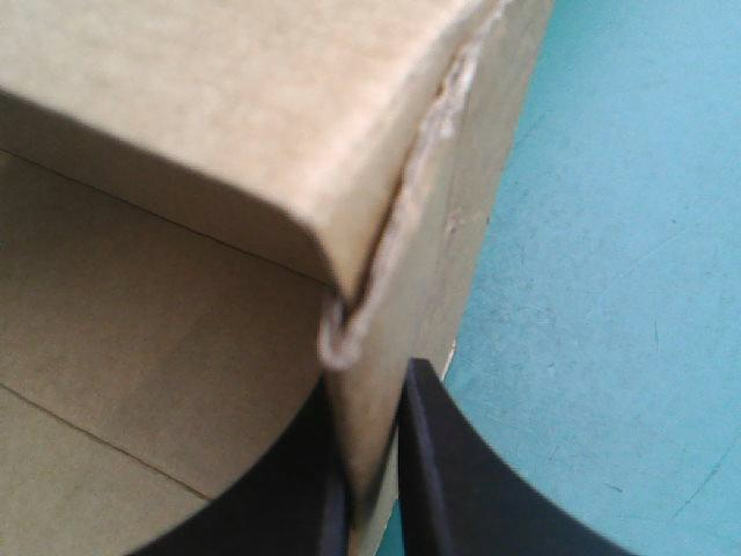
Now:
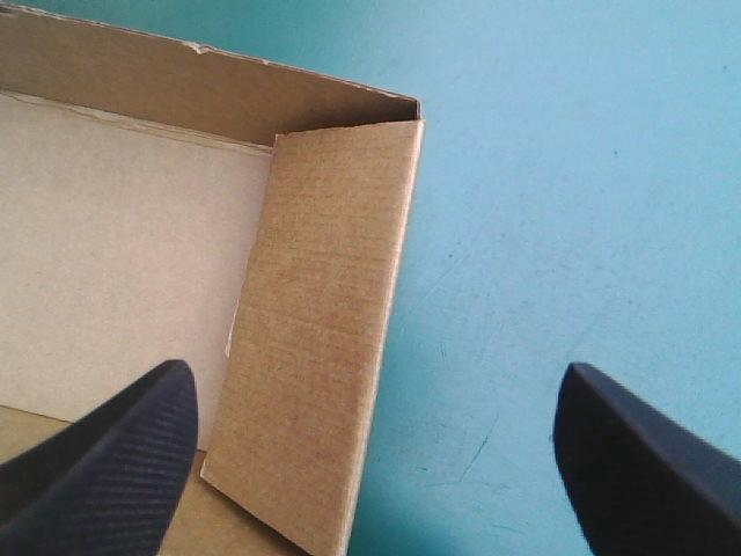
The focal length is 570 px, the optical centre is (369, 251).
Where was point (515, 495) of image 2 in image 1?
out of view
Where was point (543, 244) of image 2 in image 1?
out of view
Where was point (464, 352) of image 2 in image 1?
[688, 341]
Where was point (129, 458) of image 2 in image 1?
on the gripper
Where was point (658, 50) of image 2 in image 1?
out of view
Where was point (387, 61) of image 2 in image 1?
[609, 17]
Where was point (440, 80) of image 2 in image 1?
[671, 41]
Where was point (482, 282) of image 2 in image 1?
[717, 258]
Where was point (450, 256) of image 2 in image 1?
[674, 221]
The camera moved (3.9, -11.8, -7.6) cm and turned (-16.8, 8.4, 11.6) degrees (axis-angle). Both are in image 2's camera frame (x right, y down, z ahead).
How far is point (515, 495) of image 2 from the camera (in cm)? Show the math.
In image 1: out of view, so can't triangulate
Estimated depth: about 32.1 cm
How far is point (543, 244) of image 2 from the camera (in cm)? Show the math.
In image 1: out of view, so can't triangulate
Estimated depth: about 33.9 cm
